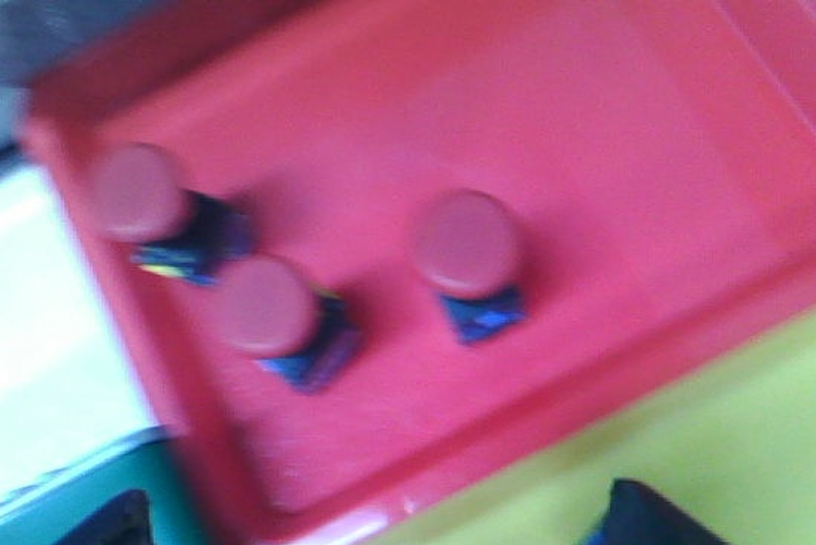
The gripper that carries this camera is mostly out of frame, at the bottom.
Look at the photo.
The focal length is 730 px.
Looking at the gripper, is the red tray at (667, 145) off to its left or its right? right
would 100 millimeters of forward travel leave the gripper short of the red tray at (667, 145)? yes
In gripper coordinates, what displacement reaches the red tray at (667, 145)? right by 123 millimeters, then up by 37 millimeters, then forward by 236 millimeters
